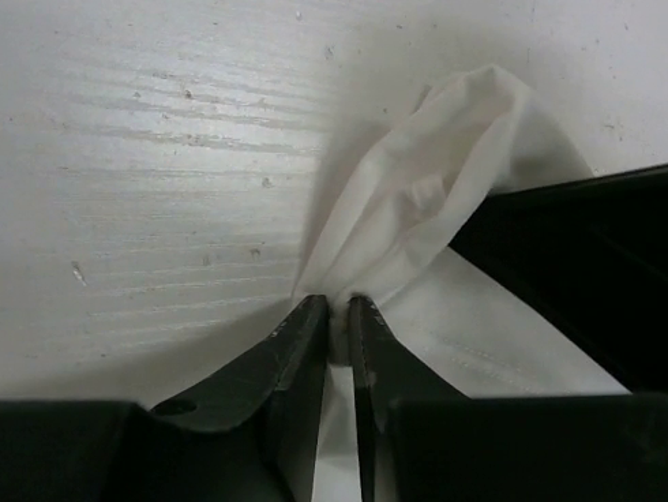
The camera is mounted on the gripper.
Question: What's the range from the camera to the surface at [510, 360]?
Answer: Roughly 19.4 centimeters.

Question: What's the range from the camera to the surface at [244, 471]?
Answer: Roughly 5.5 centimeters.

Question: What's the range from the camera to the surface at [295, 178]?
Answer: Roughly 15.2 centimeters.

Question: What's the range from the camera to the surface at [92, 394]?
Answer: Roughly 12.9 centimeters.

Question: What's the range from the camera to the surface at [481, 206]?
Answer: Roughly 13.9 centimeters.

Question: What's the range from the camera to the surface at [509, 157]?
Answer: Roughly 16.2 centimeters.

